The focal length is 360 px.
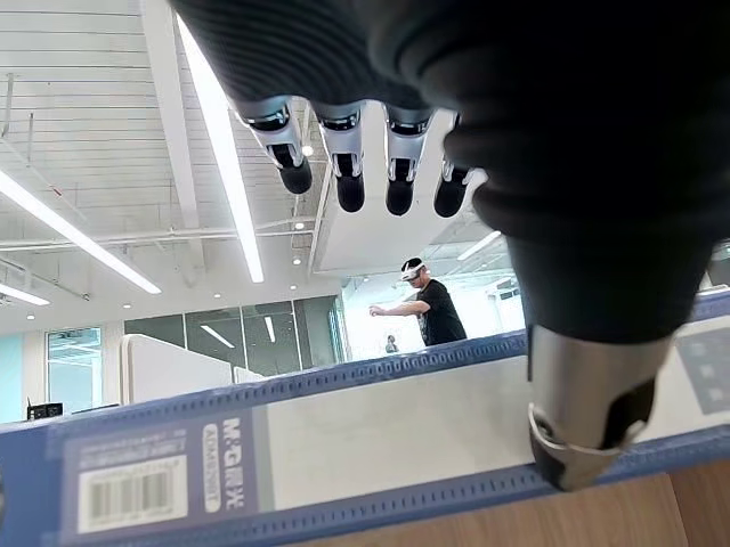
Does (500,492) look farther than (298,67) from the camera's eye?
Yes

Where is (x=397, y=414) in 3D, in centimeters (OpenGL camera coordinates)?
(0.8, -3.9, -11.7)

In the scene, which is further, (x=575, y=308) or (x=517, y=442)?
(x=517, y=442)

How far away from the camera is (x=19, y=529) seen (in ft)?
0.320

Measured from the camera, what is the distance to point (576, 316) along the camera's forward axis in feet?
0.213

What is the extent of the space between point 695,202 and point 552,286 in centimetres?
2.2

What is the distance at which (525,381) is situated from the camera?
0.400 feet

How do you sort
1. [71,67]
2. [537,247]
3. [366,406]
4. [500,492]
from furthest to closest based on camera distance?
[71,67] > [366,406] > [500,492] > [537,247]

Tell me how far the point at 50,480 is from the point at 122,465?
0.83 inches

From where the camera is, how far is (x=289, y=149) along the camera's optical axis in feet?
0.518

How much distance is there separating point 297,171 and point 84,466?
0.134 meters

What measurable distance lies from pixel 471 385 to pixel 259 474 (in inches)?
2.93

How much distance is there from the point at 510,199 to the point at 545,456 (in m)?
0.068

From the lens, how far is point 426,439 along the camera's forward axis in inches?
4.51

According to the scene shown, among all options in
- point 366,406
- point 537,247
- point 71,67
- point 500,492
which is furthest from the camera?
point 71,67

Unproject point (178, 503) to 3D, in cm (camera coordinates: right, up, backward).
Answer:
(-5.7, -6.0, -10.4)

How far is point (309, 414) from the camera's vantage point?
0.366 ft

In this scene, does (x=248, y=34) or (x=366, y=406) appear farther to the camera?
(x=366, y=406)

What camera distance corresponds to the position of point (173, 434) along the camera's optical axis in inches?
4.18

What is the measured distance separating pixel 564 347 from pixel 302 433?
7.8cm

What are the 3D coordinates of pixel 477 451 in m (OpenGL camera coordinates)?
(0.031, -0.047, -0.107)

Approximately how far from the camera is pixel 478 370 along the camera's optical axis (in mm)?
126

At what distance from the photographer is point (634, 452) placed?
99 mm
